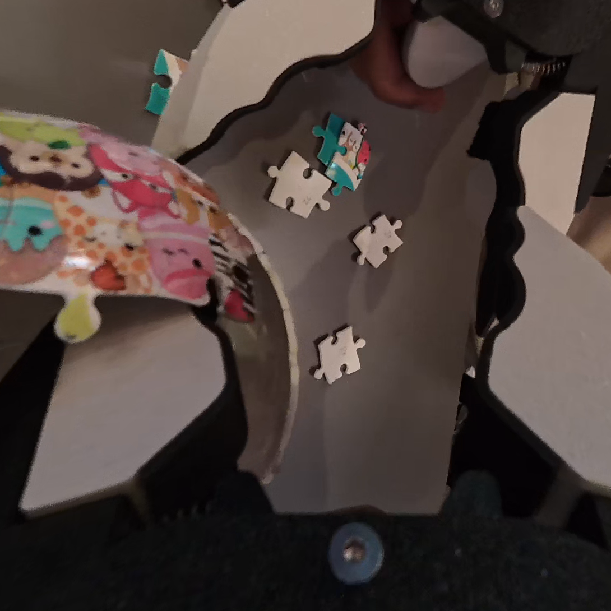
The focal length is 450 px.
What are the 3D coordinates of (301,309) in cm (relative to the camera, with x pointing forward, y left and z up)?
(25.3, 0.0, 0.0)

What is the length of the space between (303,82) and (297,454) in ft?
0.68

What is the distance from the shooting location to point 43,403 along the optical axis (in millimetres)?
78

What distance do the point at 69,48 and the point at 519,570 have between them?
19.5cm

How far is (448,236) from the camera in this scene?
0.30m

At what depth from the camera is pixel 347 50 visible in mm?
121

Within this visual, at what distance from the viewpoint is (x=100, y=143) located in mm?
91

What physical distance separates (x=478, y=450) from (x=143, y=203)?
73 mm

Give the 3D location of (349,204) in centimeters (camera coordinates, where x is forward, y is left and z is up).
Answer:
(25.0, -2.7, 5.9)

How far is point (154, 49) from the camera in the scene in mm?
175

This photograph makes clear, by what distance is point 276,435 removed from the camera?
122mm

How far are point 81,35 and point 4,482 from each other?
15.7 cm

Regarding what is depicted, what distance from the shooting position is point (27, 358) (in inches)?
3.37

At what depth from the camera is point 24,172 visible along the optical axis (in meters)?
0.08

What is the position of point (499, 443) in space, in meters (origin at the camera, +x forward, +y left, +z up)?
(0.070, -0.030, -0.021)

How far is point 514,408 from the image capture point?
0.07 metres
